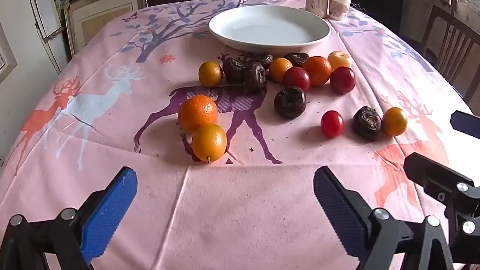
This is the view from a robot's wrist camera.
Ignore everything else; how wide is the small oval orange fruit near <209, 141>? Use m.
0.04
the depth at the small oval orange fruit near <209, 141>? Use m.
0.21
